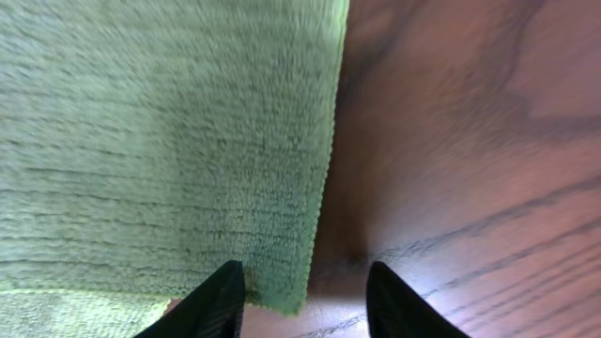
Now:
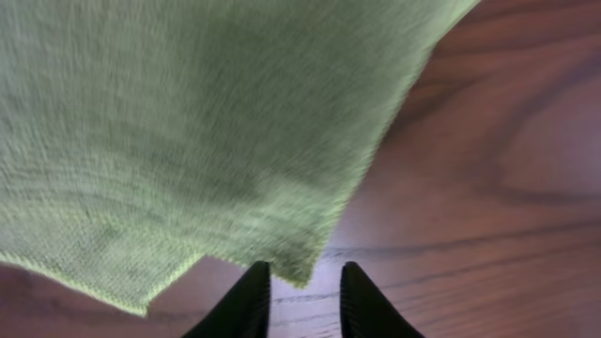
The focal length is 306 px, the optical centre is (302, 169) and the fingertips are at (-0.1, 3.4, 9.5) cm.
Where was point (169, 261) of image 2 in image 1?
[131, 319]
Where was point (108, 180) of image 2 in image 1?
[34, 240]
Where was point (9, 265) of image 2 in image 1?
out of view
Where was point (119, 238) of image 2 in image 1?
[64, 304]
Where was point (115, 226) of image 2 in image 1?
[53, 293]
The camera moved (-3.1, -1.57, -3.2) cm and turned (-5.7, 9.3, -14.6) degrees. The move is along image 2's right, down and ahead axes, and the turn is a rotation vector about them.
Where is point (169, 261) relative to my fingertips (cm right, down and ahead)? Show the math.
Same point in image 1: (131, 319)
Lens distortion: small
With the camera's turn undone = (131, 319) rotated by (5.7, -9.3, 14.6) degrees = (35, 241)
Disparity in x = 35 - 169 = -134 px
Pixels from centre = 35 - 302 = -267 px
Depth = (focal length * move right - pixels from centre * move ahead) / disparity = (306 * (-3.1) - (-267) * (-3.2)) / (-134) = (-948.6 - 854.4) / (-134) = -1803 / (-134) = 13.5 cm
Right of the camera = (x - centre x) * depth / focal length = (169 - 302) * 13.5 / 306 = -5.9 cm
Down from the camera = (y - centre y) * depth / focal length = (261 - 169) * 13.5 / 306 = 4.1 cm
Offset = (right, down, depth) - fingertips = (-5.9, 4.1, 13.5) - (-0.1, 3.4, 9.5) = (-5.8, 0.7, 4.0) cm
Between the fingers? no
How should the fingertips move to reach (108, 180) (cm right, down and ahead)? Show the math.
Same point in image 1: (34, 240)
Lens distortion: small
With the camera's turn undone = (34, 240) rotated by (5.7, -9.3, 14.6) degrees = (-74, 130)
Disparity in x = -74 - 108 = -182 px
Pixels from centre = -74 - 302 = -376 px
Depth = (focal length * move right - pixels from centre * move ahead) / disparity = (306 * (-3.1) - (-376) * (-3.2)) / (-182) = (-948.6 - 1203.2) / (-182) = -2151.8 / (-182) = 11.8 cm
Right of the camera = (x - centre x) * depth / focal length = (108 - 302) * 11.8 / 306 = -7.5 cm
Down from the camera = (y - centre y) * depth / focal length = (180 - 169) * 11.8 / 306 = 0.4 cm
Offset = (right, down, depth) - fingertips = (-7.5, 0.4, 11.8) - (-0.1, 3.4, 9.5) = (-7.4, -3.0, 2.3) cm
Between the fingers? no
